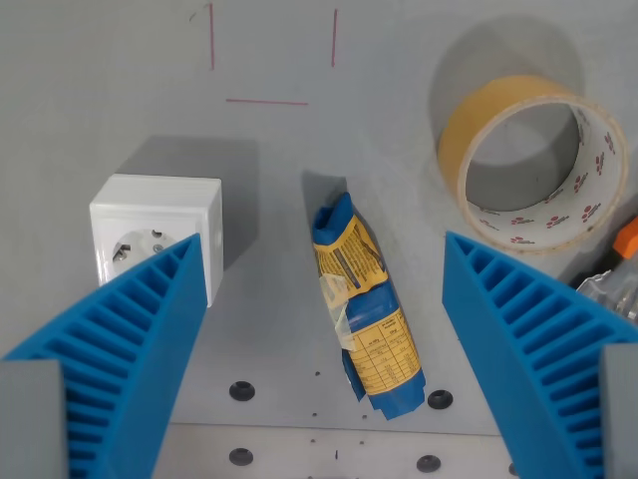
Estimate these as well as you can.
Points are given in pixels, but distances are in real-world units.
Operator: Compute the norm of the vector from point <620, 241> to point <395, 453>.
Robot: roughly 21.8 cm
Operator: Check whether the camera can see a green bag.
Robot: no
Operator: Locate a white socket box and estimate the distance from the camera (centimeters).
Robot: <159, 230>, 31.9 cm
